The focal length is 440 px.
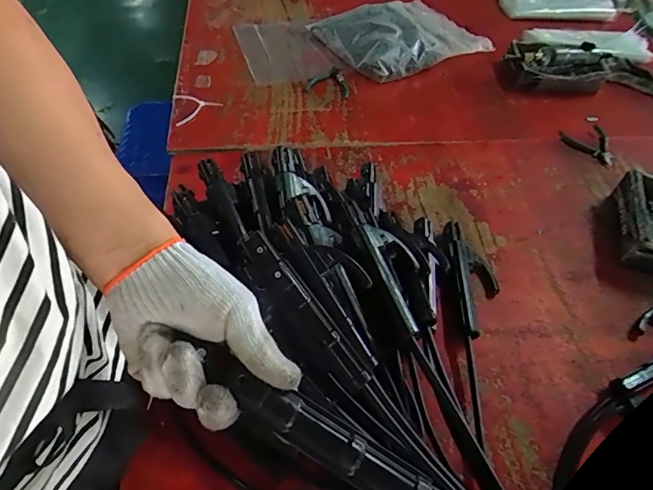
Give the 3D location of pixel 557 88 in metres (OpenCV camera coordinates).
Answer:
(0.516, -0.350, 0.982)

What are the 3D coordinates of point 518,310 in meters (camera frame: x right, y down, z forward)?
(0.281, 0.097, 0.644)

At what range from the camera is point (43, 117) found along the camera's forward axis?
30.0cm

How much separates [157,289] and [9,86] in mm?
168

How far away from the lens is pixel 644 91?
992 millimetres

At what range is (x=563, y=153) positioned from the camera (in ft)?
2.84

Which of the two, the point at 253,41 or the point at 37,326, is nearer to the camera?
the point at 37,326

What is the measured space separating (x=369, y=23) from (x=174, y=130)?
1.698 feet

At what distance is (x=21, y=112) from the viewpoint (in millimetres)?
295

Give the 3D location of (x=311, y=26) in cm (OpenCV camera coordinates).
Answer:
(-3.8, -56.1, 112.9)

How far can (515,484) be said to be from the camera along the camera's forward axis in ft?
1.65

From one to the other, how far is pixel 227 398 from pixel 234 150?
0.62m

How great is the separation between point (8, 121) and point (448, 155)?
2.384 ft

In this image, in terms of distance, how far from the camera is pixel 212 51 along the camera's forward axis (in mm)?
1026

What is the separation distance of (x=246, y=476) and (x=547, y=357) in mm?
424

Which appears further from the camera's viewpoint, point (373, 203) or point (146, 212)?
point (373, 203)

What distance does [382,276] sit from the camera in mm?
542

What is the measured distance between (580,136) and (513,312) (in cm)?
47.2

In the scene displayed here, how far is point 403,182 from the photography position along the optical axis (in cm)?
79.8

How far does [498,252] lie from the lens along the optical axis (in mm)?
707

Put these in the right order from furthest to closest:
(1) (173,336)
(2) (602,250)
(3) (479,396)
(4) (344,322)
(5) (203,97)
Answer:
1. (5) (203,97)
2. (2) (602,250)
3. (3) (479,396)
4. (4) (344,322)
5. (1) (173,336)

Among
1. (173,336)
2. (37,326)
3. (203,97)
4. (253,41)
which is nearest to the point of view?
(37,326)
